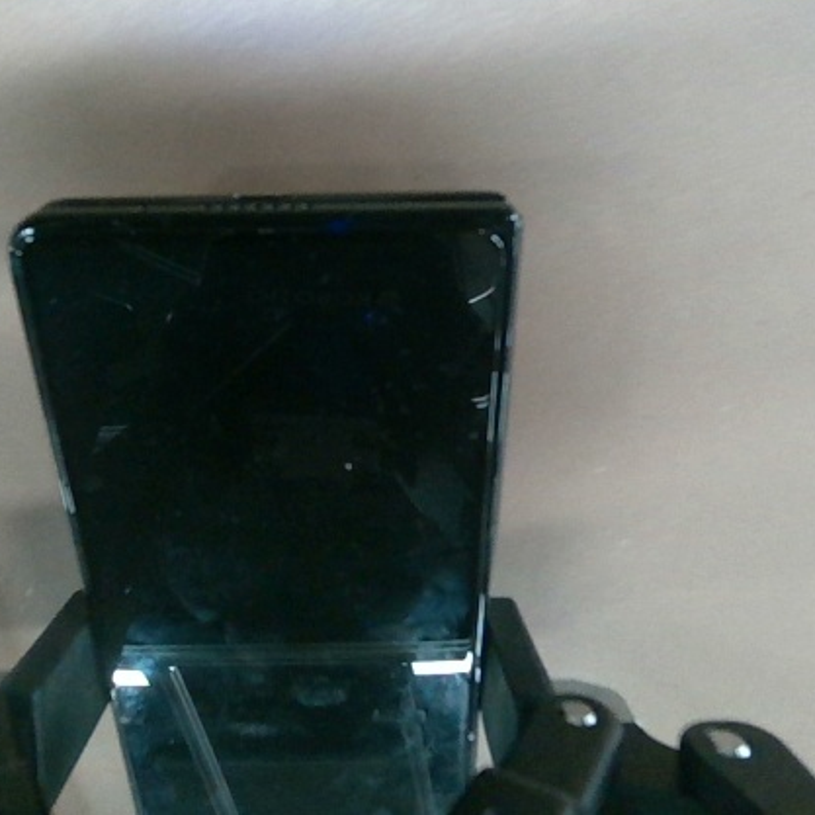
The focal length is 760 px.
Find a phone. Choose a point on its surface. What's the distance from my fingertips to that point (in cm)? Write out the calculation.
Where the fingertips would meet: pixel (301, 624), depth ≈ 16.4 cm
Phone: pixel (274, 370), depth ≈ 11.3 cm
Forward = object depth − fingertip depth = 11.3 − 16.4 = -5.1 cm
Right of the fingertips ≈ -0.1 cm
Down from the fingertips ≈ -5.7 cm
Total distance = √(forward² + right² + down²) = √((-5.1)² + (-0.1)² + (-5.7)²) = 7.6 cm
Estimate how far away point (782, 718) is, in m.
0.183
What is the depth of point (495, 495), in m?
0.122
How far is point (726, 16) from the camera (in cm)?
12.2
